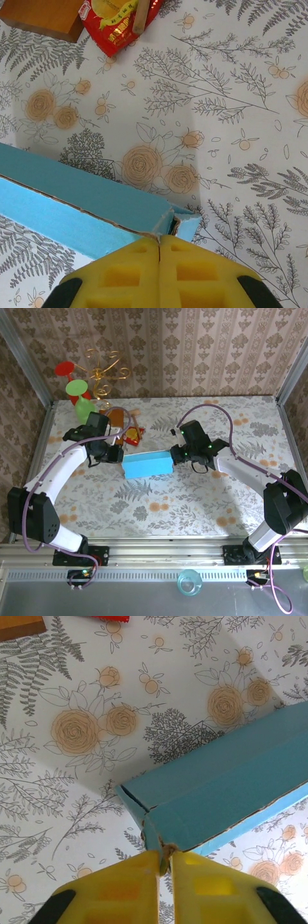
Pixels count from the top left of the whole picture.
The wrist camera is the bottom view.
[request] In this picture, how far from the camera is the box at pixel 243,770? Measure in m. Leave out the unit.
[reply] 0.12
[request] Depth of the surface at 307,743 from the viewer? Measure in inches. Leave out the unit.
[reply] 5
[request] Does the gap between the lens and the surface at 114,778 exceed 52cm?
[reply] no
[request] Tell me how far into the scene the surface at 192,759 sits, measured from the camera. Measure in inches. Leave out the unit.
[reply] 8
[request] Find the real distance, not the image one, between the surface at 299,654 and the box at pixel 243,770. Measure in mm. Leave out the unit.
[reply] 224
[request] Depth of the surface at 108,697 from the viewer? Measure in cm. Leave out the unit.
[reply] 23
